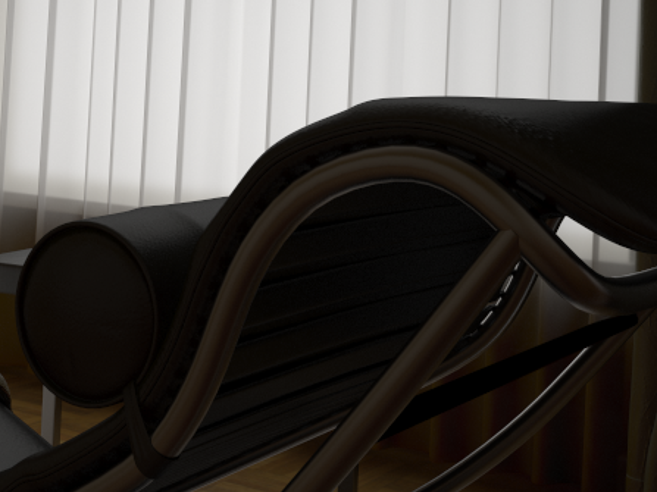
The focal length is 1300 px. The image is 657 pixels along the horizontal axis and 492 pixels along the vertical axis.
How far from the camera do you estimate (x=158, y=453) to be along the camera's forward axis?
0.87m

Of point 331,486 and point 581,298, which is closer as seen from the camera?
point 581,298

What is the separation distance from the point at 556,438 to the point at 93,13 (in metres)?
1.49

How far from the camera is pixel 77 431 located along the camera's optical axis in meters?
2.97

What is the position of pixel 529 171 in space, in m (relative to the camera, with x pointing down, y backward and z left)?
(-0.04, -0.74, -0.11)

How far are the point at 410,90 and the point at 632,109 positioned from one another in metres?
1.77

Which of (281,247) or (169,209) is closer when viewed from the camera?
(281,247)

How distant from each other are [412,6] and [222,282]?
2.02 meters

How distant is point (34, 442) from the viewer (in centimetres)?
163

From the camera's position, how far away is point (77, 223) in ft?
2.99

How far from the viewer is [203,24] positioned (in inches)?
118

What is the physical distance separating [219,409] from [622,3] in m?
1.81

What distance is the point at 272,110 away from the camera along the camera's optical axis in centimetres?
291

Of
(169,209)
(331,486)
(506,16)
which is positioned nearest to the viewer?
(331,486)

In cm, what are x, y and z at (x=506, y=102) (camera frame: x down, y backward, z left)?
(-9, -84, -11)

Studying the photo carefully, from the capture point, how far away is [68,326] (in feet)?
2.97

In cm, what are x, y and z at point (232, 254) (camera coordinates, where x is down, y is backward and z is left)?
(1, -85, 6)

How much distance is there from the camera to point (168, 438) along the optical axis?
2.83 ft

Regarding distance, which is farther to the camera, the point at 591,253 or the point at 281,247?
the point at 591,253

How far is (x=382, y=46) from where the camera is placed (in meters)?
2.78

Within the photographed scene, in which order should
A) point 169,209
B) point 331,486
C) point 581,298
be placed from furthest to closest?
1. point 169,209
2. point 331,486
3. point 581,298

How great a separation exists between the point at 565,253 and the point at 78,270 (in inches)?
13.5

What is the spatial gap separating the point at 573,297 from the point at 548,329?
1.93 meters
